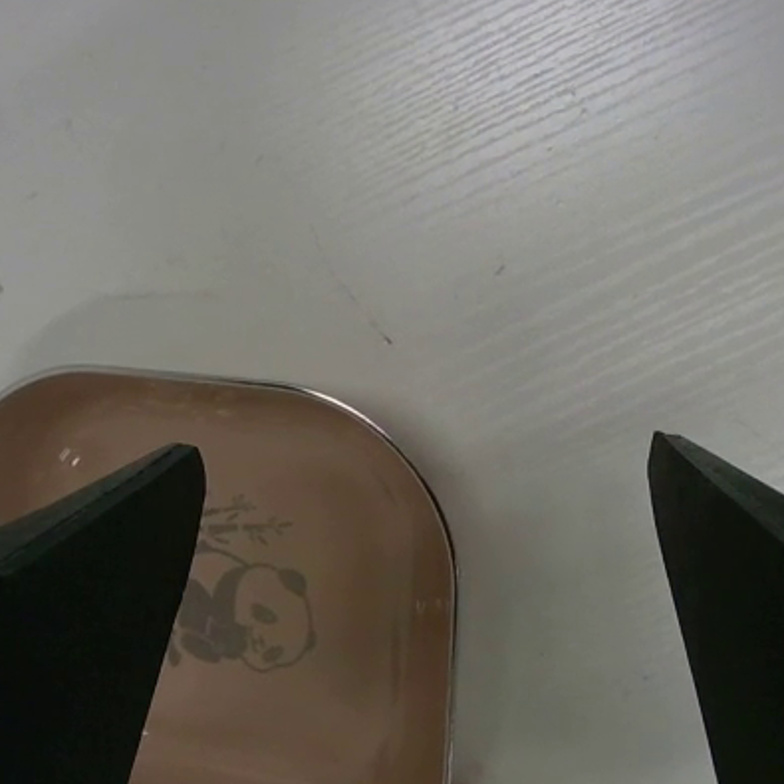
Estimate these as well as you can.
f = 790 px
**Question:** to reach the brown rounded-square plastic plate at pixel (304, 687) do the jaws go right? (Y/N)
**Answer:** N.

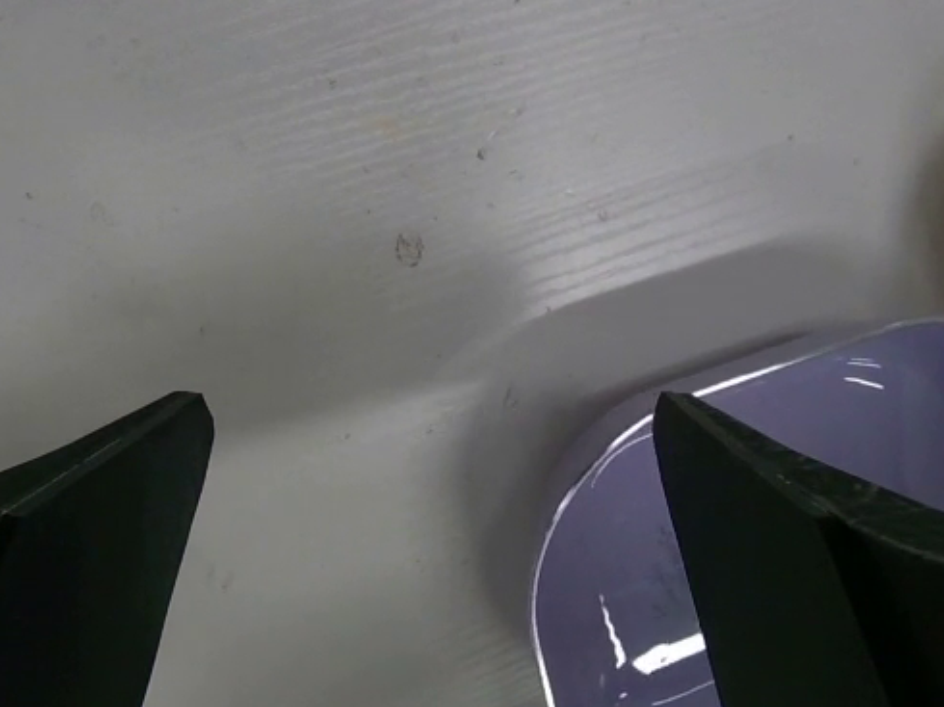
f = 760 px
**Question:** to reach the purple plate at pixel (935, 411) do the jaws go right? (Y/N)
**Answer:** Y.

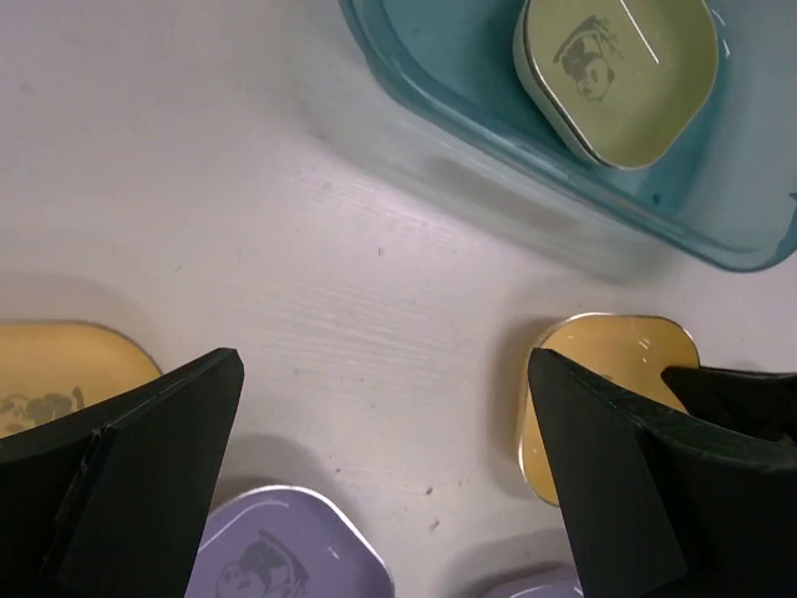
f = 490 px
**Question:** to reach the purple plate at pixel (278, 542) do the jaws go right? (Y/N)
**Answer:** N.

